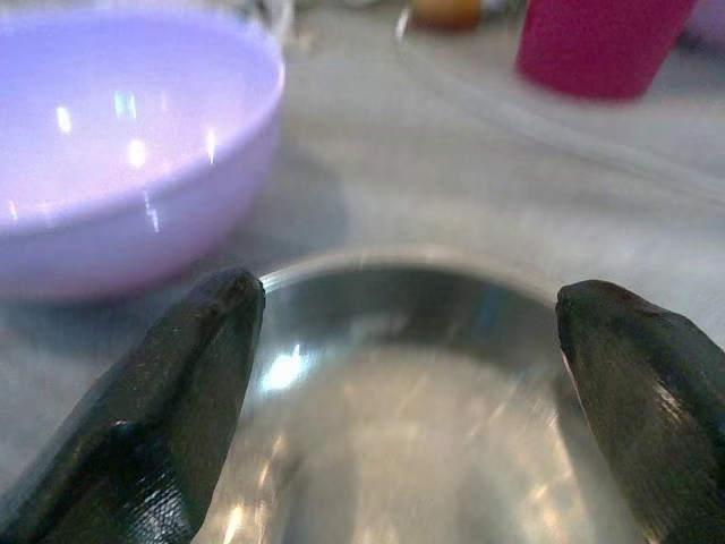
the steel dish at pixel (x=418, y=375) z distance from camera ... 5.4 inches
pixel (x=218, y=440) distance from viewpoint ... 3.0 inches
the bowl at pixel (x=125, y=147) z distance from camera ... 8.1 inches
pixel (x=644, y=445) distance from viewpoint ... 2.7 inches
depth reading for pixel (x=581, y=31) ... 9.9 inches
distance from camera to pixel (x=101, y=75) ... 7.9 inches
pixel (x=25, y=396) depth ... 5.4 inches
